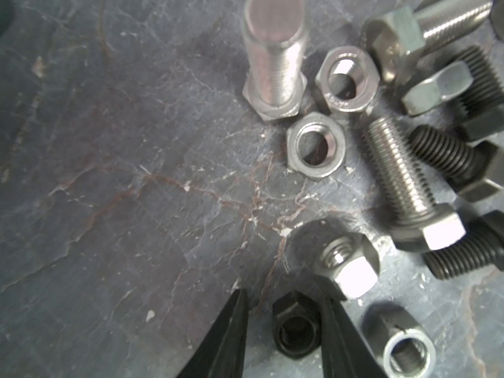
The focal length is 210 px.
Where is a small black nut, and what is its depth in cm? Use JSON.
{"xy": [296, 311], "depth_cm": 8.8}
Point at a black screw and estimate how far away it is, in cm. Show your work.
Pixel: (495, 112)
Endpoints: (469, 47), (503, 130)
Size in the image = sqrt((503 - 469)**2 + (130 - 47)**2) = 90 px
True size ~ 3.4 cm
Depth = focal length * true size / size in the image = 210 * 3.4 / 90 = 7.9 cm
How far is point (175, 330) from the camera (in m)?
0.10
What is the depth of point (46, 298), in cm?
9.5
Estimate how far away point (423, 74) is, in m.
0.10
